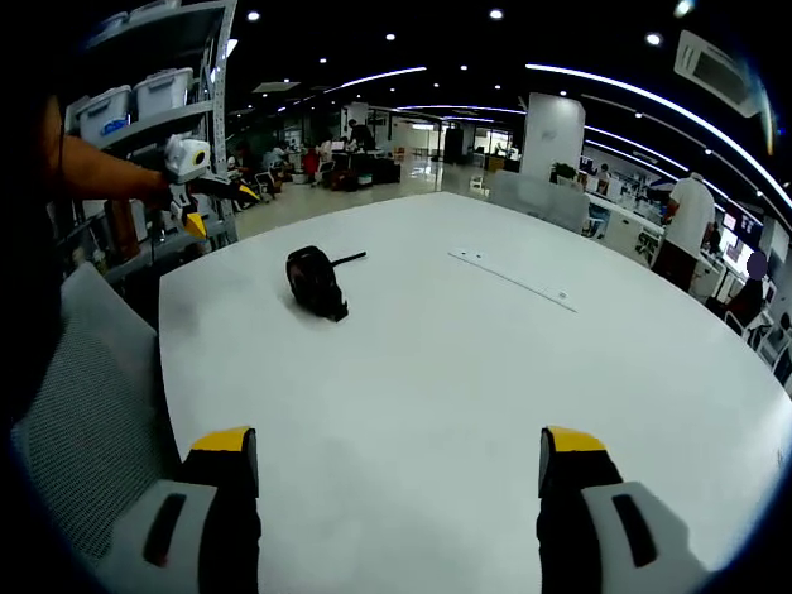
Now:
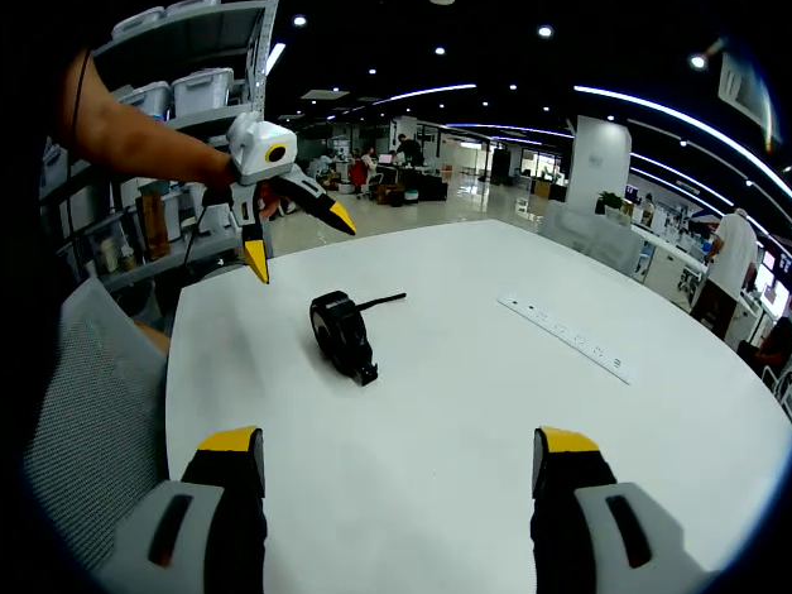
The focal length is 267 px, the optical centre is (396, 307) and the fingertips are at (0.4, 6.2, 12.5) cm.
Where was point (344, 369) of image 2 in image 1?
[319, 310]
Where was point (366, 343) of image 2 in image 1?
[336, 285]
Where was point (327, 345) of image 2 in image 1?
[303, 291]
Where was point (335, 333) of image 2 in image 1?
[310, 277]
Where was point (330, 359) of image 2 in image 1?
[305, 305]
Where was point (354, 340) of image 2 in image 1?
[326, 281]
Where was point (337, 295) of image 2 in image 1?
[310, 248]
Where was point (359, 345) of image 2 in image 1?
[330, 286]
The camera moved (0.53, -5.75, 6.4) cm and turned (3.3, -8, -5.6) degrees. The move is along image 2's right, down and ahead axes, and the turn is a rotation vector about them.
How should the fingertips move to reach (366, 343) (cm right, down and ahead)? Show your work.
Match in image 1: (336, 285)
Lens distortion: small
Corrected for the turn = (336, 285) rotated by (-3.3, 8, 5.6) degrees = (376, 297)
Parallax in y = 297 - 343 = -46 px
Pixels from centre = 297 - 307 = -10 px
Depth = (focal length * move down - pixels from centre * move ahead) / parallax = (267 * (-5.75) - (-10) * 6.4) / (-46) = (-1535.25 - (-64)) / (-46) = -1471.25 / (-46) = 32.0 cm
Right of the camera = (x - centre x) * depth / focal length = (366 - 396) * 32.0 / 267 = -3.6 cm
Down from the camera = (y - centre y) * depth / focal length = (343 - 307) * 32.0 / 267 = 4.3 cm
From the fingertips = (right, down, depth) - fingertips = (-3.6, 4.3, 32.0) - (0.4, 6.2, 12.5) = (-4.0, -1.9, 19.5) cm
Would closing now pinch that exact spot? no
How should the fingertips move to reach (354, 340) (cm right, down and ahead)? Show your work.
Match in image 1: (326, 281)
Lens distortion: small
Corrected for the turn = (326, 281) rotated by (-3.3, 8, 5.6) degrees = (367, 292)
Parallax in y = 292 - 340 = -48 px
Pixels from centre = 292 - 307 = -15 px
Depth = (focal length * move down - pixels from centre * move ahead) / parallax = (267 * (-5.75) - (-15) * 6.4) / (-48) = (-1535.25 - (-96)) / (-48) = -1439.25 / (-48) = 30.0 cm
Right of the camera: about -4.9 cm
Down from the camera: about 3.8 cm
From the fingertips = (right, down, depth) - fingertips = (-4.9, 3.8, 30.0) - (0.4, 6.2, 12.5) = (-5.3, -2.4, 17.5) cm
Would closing now pinch that exact spot? no
